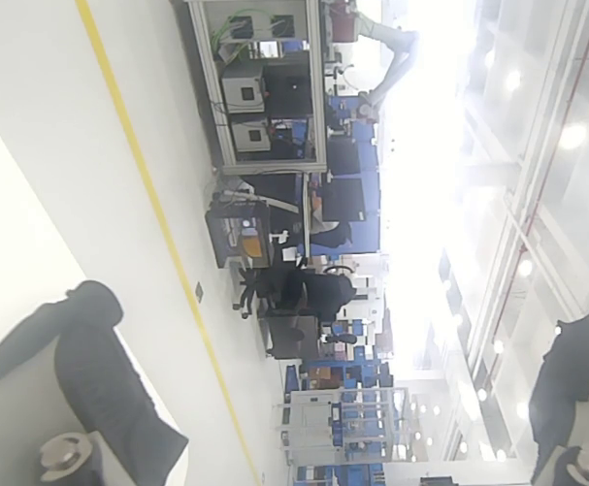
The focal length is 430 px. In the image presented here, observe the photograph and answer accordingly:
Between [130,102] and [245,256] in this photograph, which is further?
[245,256]

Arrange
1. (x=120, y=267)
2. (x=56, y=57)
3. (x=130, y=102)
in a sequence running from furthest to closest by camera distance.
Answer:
(x=130, y=102), (x=120, y=267), (x=56, y=57)

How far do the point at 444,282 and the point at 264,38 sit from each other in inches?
251.46

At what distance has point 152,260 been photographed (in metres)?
2.42

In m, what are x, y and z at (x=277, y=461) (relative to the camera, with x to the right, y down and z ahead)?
(-0.223, 2.983, 5.496)

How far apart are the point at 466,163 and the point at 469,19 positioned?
2.46 meters

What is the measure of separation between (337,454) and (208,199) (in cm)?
488.3

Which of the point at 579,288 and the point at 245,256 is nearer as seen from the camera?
the point at 245,256

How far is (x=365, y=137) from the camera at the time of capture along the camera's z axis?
12.975ft

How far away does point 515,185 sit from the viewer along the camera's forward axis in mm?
7908

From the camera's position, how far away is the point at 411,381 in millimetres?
7694

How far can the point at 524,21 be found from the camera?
7.63 metres

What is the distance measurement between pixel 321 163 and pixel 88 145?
1929 mm

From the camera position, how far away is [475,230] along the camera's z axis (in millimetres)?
8251

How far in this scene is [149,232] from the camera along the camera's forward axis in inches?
95.98

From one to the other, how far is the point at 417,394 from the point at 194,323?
618.2cm

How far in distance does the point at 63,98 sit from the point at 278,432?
4.92m

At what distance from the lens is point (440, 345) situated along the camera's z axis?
781.4 centimetres

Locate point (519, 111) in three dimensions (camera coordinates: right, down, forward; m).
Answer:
(4.081, -2.279, 7.802)

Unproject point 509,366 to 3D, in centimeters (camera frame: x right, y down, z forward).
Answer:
(448.4, 257.5, 816.7)

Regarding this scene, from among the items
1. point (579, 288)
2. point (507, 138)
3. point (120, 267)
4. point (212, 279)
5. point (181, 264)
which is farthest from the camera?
point (507, 138)

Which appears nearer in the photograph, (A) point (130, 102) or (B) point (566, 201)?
(A) point (130, 102)

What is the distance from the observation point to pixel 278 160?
142.40 inches
